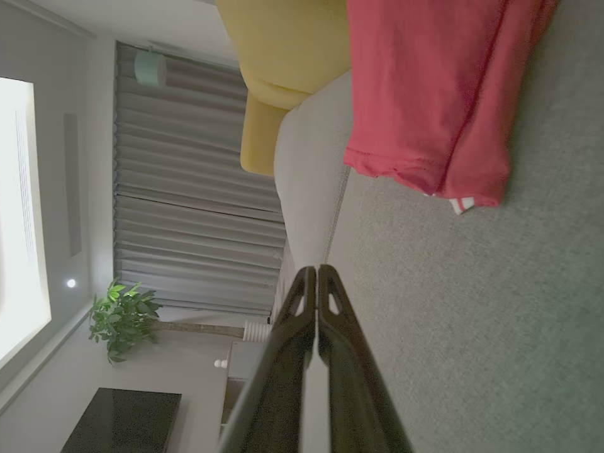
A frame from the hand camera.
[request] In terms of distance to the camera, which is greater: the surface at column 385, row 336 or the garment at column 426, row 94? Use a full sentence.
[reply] From the camera's viewpoint, the farther of the surface at column 385, row 336 and the garment at column 426, row 94 is the surface at column 385, row 336.
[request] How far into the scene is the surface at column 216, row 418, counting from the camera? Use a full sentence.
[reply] Measured from the camera, the surface at column 216, row 418 is 261.1 centimetres away.
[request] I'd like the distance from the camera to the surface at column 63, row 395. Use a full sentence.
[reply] Relative to the camera, the surface at column 63, row 395 sits at a depth of 256.8 centimetres.
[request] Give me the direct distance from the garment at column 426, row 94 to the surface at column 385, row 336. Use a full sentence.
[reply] Going straight from the garment at column 426, row 94 to the surface at column 385, row 336 covers 16.2 centimetres.
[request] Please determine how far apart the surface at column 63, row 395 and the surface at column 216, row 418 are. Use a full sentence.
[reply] The real-world distance between the surface at column 63, row 395 and the surface at column 216, row 418 is approximately 132.6 centimetres.
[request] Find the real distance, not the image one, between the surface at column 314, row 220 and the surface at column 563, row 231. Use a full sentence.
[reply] The 3D distance between the surface at column 314, row 220 and the surface at column 563, row 231 comes to 57.3 centimetres.
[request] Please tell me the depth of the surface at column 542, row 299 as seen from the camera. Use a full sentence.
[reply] From the lens, the surface at column 542, row 299 is about 11.9 centimetres away.
